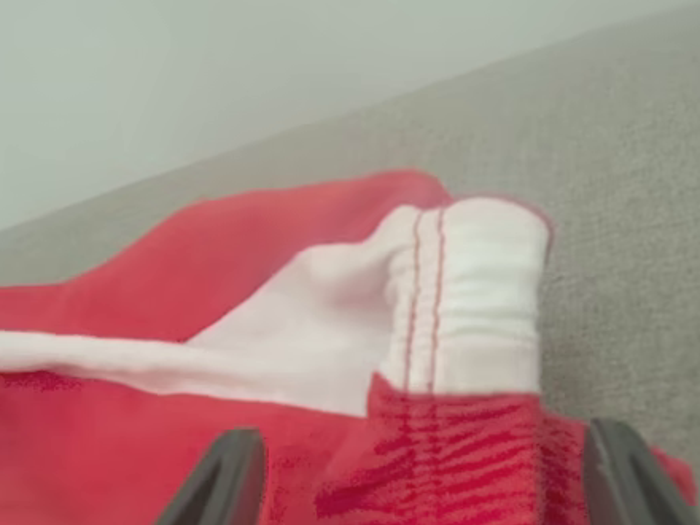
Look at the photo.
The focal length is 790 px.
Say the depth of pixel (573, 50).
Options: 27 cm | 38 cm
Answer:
27 cm
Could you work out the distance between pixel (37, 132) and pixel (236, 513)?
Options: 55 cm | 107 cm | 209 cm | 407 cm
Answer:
55 cm
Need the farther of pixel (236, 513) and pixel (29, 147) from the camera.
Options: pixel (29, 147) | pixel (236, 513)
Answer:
pixel (29, 147)
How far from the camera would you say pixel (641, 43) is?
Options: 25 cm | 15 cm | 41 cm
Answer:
25 cm
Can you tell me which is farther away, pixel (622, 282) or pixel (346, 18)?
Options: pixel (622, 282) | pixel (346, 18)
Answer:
pixel (346, 18)
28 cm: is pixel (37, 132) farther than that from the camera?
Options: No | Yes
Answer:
Yes
